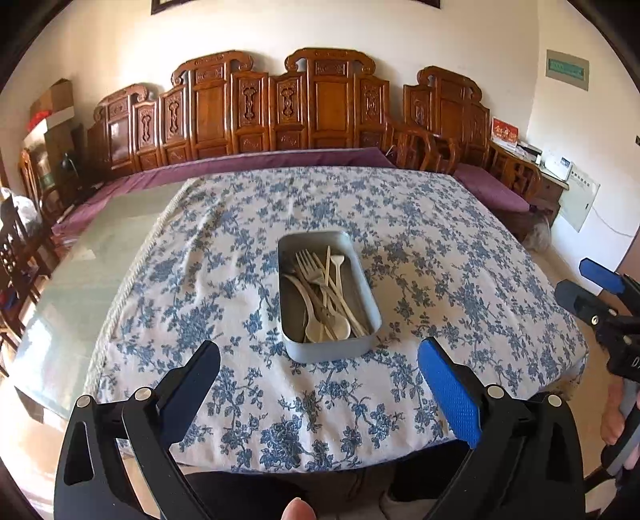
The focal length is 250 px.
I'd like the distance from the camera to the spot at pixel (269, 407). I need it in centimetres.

I'd say 26.1 cm.

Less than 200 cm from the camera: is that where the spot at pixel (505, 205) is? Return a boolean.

true

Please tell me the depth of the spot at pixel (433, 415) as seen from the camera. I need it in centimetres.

It's 24.9 cm away.

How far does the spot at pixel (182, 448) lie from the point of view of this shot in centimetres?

Roughly 20.6 cm from the viewpoint.

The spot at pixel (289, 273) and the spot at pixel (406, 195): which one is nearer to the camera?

The spot at pixel (289, 273) is the nearer one.

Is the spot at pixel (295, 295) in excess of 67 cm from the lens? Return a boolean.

false

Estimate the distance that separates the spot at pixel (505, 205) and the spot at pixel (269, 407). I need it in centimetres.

It's about 134.6 cm.

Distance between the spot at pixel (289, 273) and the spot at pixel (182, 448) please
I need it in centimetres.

My estimate is 31.1 cm.

